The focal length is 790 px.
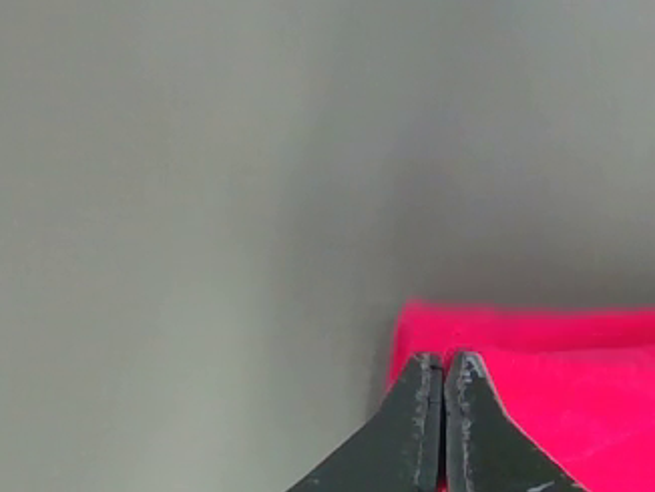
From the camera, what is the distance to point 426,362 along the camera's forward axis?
0.137m

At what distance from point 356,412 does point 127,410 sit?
2.35 inches

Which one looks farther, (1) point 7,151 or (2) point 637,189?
(1) point 7,151

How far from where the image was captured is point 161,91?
0.211m

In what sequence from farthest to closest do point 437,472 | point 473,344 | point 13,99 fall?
1. point 13,99
2. point 473,344
3. point 437,472

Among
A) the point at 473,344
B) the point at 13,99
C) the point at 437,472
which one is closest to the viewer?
the point at 437,472

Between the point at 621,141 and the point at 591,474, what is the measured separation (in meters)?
0.084

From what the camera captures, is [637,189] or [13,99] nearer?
[637,189]

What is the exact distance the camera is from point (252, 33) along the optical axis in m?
0.207

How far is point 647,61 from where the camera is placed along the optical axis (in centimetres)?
19.2

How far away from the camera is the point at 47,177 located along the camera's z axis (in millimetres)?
217

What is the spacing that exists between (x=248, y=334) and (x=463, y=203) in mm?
65

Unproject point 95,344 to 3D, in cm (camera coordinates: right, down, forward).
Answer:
(-6.0, 2.6, 21.3)

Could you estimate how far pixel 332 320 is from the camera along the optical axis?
8.02 inches

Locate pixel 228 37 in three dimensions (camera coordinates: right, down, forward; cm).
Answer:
(-2.5, -5.3, 20.8)

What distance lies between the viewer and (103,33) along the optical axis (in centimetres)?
21.4

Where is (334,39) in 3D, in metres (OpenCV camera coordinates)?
(0.002, -0.053, 0.203)

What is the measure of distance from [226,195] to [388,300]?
5.0 centimetres

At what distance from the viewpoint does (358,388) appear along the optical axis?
203 mm

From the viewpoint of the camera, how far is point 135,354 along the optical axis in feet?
0.694

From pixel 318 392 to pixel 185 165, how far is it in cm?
6.8
